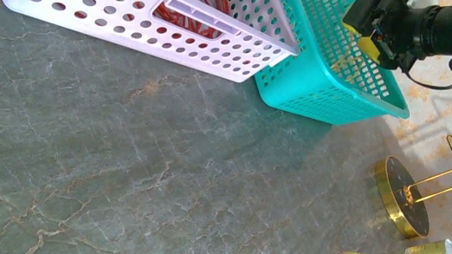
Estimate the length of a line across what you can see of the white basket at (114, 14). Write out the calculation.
Physical size ≈ 25.1 cm
Edges: (12, 9), (283, 9)
Size in pixels = 283 − 12 = 271 px
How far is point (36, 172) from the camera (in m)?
0.203
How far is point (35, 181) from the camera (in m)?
0.201
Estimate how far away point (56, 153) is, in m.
0.216
